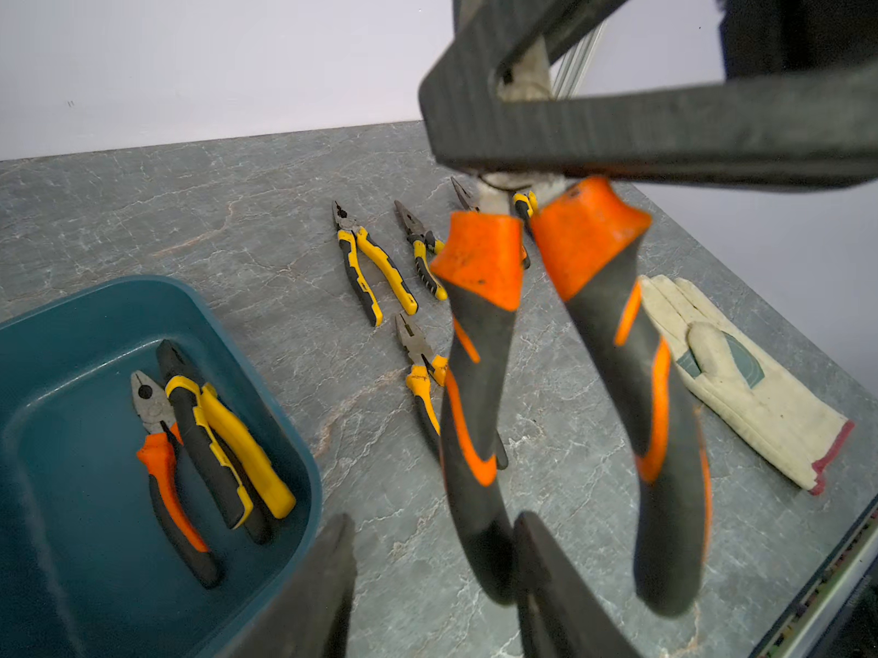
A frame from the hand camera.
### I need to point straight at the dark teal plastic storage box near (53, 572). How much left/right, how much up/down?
Jog 9.0 in to the left and 5.6 in down.

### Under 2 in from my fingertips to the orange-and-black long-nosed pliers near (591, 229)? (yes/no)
No.

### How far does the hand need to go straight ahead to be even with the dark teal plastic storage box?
Around 3.0 in to go.

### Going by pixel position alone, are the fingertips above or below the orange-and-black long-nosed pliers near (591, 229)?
The fingertips appear below the orange-and-black long-nosed pliers near (591, 229) in the image.

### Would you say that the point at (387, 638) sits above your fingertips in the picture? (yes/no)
No.

